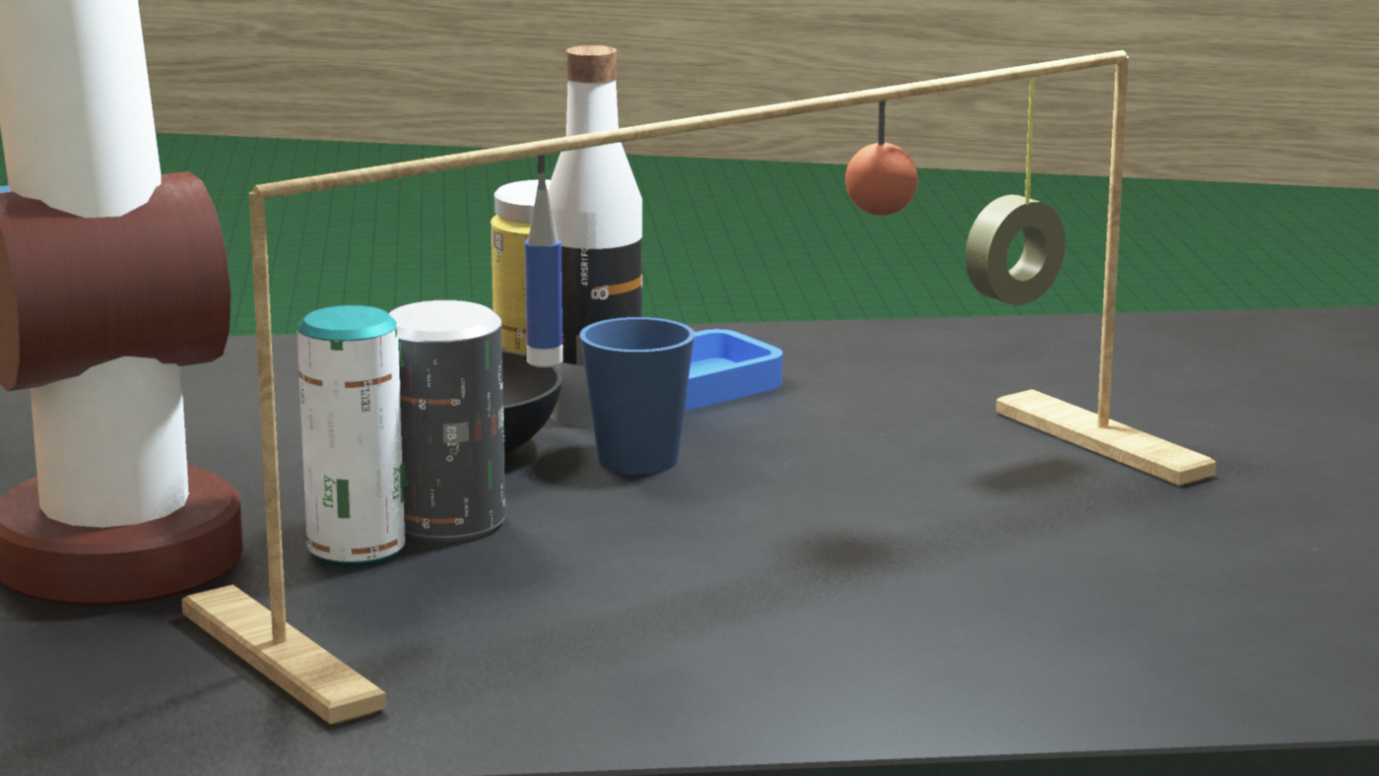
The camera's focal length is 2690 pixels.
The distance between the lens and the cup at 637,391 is 5.1 feet.
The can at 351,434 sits 4.7 feet from the camera.
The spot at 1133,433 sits 5.3 feet from the camera.
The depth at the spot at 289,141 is 17.6 feet.
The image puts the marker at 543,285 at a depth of 4.5 feet.
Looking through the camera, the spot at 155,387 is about 4.6 feet away.
